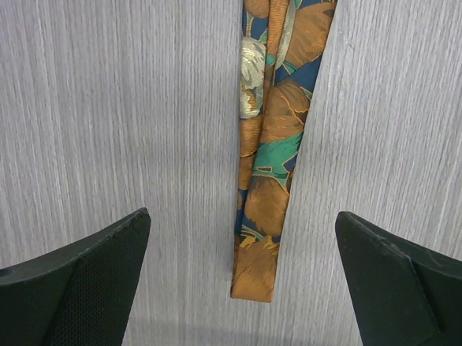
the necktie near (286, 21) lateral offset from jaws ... right by 0.026 m
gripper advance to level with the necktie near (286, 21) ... 0.120 m
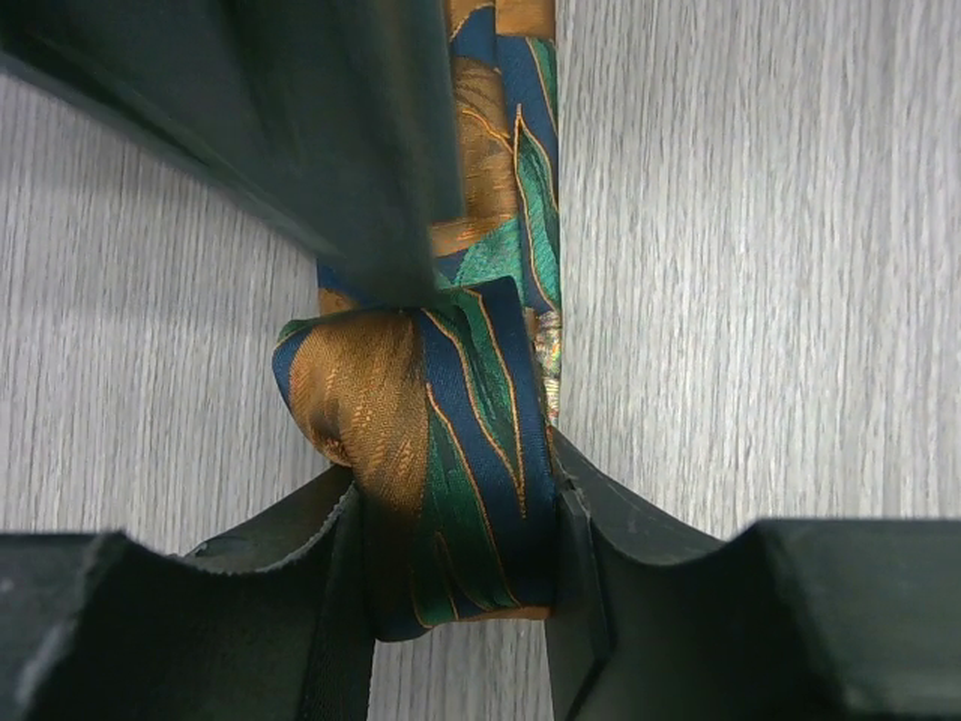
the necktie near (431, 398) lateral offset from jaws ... left by 0.006 m
